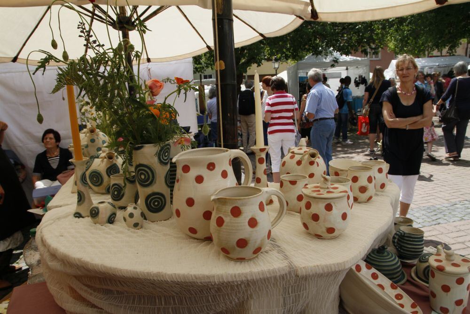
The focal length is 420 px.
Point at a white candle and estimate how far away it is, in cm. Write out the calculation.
Position in the image: (258, 113)
Edges: (255, 71), (260, 147)
Span in pixels = √((260 − 255)² + (147 − 71)²) = 76 px
Real span ≈ 23.7 cm
Depth = focal length × real span ÷ span in pixels = 420 × 23.7 ÷ 76 = 131.0 cm
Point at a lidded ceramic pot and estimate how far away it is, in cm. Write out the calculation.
Position in the image: (325, 209)
Edges: (323, 175), (326, 238)
Span in pixels = √((326 − 323)² + (238 − 175)²) = 63 px
Real span ≈ 16.5 cm
Depth = focal length × real span ÷ span in pixels = 420 × 16.5 ÷ 63 = 110.0 cm
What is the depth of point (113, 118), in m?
1.21
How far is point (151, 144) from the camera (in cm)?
122.1
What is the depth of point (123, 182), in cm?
133.9
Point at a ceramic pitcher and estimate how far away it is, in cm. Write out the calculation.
Position in the image: (203, 186)
Edges: (181, 231), (222, 148)
Span in pixels = √((222 − 181)² + (231 − 148)²) = 93 px
Real span ≈ 24.1 cm
Depth = focal length × real span ÷ span in pixels = 420 × 24.1 ÷ 93 = 108.8 cm
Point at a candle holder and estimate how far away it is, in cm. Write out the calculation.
Position in the image: (82, 189)
Edges: (80, 160), (83, 217)
Span in pixels = √((83 − 80)² + (217 − 160)²) = 57 px
Real span ≈ 18.8 cm
Depth = focal length × real span ÷ span in pixels = 420 × 18.8 ÷ 57 = 138.5 cm
